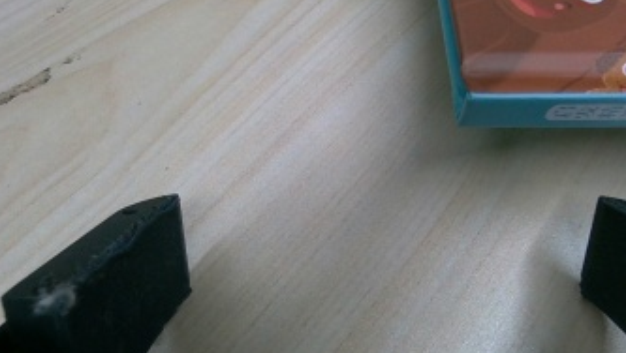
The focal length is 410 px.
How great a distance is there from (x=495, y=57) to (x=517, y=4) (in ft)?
0.056

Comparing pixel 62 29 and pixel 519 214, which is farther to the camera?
pixel 62 29

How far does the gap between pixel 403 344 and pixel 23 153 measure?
0.113 m

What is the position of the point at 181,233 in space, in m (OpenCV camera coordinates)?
(-0.026, 0.012, 0.084)

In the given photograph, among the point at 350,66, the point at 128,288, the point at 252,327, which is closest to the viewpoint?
the point at 128,288

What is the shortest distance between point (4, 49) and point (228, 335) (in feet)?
0.390

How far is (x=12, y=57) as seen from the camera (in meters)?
0.137

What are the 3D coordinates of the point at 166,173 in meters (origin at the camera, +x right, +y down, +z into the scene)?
(-0.039, -0.001, 0.114)

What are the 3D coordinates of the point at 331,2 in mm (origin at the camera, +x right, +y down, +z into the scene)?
(7, -60, 141)

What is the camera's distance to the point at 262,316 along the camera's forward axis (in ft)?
0.311

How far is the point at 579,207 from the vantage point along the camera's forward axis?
0.332 feet

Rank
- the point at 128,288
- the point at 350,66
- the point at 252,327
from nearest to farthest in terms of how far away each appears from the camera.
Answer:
the point at 128,288 < the point at 252,327 < the point at 350,66

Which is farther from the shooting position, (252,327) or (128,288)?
(252,327)

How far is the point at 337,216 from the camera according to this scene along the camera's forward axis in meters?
0.105

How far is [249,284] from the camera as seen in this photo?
0.323 feet

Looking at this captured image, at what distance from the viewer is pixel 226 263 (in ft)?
0.331

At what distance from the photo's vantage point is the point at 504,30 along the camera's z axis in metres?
0.082

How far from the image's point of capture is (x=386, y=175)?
0.358ft

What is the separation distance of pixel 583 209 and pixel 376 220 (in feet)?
0.179

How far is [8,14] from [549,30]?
16.7 cm

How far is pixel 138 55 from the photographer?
0.441 ft

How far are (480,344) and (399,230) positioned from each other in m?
0.032

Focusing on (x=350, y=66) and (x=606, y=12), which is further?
(x=350, y=66)
